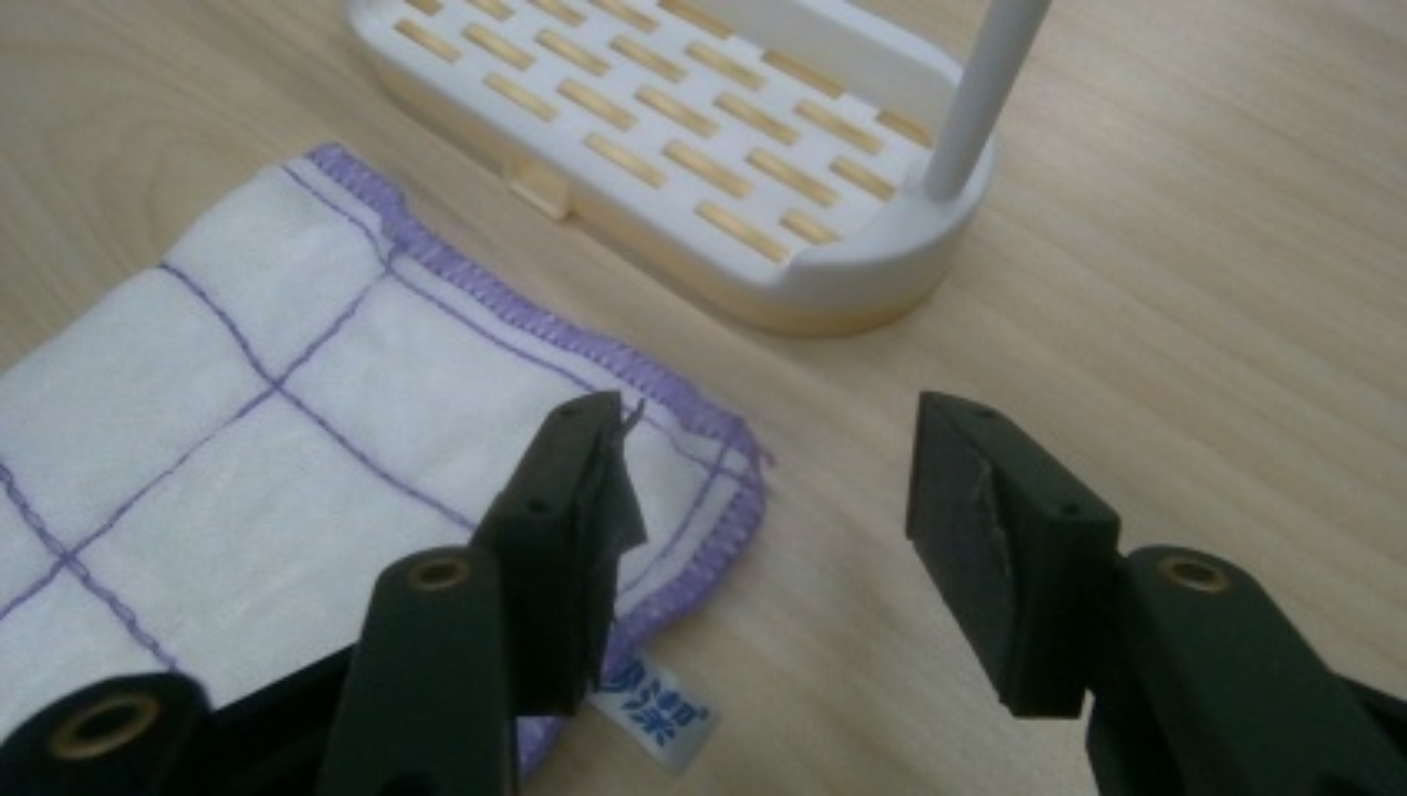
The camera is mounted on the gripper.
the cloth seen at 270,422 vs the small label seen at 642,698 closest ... the small label
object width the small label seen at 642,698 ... 1 centimetre
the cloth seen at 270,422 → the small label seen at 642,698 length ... 9 centimetres
